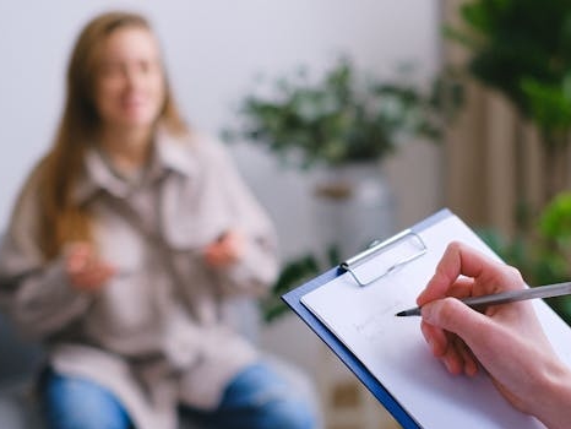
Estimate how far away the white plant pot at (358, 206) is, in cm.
222.7
